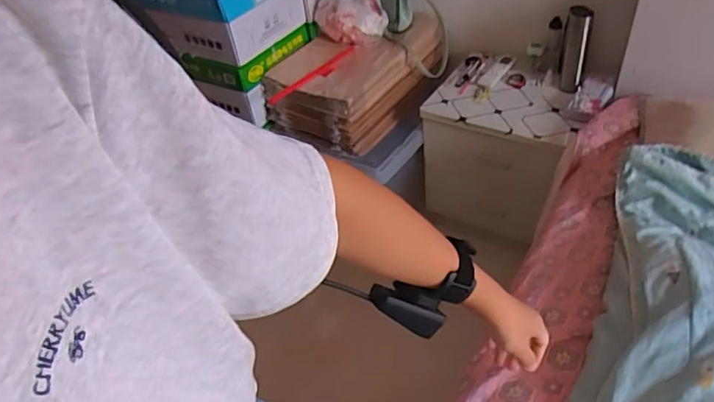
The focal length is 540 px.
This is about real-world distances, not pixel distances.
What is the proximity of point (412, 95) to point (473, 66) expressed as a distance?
8.12 inches

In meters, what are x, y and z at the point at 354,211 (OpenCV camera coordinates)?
(-0.001, 0.008, 0.375)

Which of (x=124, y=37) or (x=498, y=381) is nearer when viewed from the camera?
(x=124, y=37)

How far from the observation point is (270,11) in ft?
5.21

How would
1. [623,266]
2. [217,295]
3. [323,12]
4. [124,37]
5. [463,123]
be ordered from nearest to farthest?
[124,37] < [217,295] < [623,266] < [463,123] < [323,12]

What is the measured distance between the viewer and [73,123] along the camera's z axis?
0.19m

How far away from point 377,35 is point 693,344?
1222 millimetres

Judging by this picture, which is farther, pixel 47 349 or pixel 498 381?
pixel 498 381

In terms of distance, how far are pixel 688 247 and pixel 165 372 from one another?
96.9cm

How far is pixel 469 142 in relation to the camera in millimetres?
1534

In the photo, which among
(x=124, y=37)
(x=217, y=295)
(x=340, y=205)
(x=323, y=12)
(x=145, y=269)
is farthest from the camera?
(x=323, y=12)

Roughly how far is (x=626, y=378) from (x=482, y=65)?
3.634 ft

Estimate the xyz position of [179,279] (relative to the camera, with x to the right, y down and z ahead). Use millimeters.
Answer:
(-78, 35, 240)

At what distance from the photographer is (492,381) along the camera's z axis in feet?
2.91

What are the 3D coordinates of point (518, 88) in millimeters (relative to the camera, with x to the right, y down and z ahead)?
(474, -326, 1552)

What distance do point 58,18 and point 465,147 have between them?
4.692 ft

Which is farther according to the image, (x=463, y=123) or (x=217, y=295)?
(x=463, y=123)

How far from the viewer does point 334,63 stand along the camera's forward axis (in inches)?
63.28

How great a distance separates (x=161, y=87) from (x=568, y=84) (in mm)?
1511

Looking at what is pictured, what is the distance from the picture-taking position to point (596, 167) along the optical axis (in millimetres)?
1251

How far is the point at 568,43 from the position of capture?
1.48m

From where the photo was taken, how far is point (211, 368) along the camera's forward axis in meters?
0.29

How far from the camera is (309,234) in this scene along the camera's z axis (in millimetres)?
305
